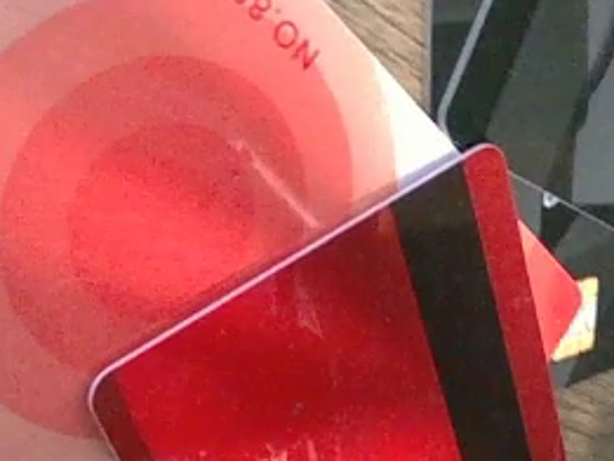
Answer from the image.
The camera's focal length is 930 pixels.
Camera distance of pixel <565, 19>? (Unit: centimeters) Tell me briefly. From the viewpoint of this photo, pixel <565, 19> is 11.0cm away.
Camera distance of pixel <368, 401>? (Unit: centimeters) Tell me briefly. From the viewpoint of this photo, pixel <368, 401> is 10.5cm away.
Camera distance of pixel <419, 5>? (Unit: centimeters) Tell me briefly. From the viewpoint of this photo, pixel <419, 5> is 9.8cm away.
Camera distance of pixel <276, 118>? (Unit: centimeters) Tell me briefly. From the viewpoint of this photo, pixel <276, 118> is 9.2cm away.
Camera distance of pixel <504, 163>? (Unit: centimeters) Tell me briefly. From the viewpoint of this photo, pixel <504, 163> is 10.9cm away.
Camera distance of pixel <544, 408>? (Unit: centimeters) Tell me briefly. From the viewpoint of this photo, pixel <544, 408> is 12.3cm away.
